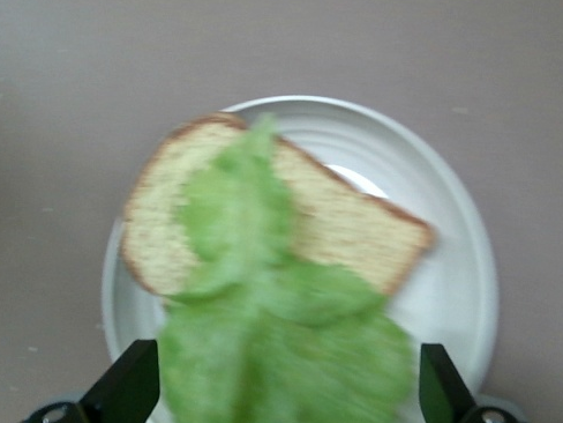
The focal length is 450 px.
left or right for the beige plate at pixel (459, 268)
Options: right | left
right
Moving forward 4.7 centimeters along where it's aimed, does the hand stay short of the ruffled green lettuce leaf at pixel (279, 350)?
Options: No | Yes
No
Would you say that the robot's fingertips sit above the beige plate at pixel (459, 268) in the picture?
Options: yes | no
no
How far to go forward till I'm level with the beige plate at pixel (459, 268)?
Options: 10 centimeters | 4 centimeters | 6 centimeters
6 centimeters
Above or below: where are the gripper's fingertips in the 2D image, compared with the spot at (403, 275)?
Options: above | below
below
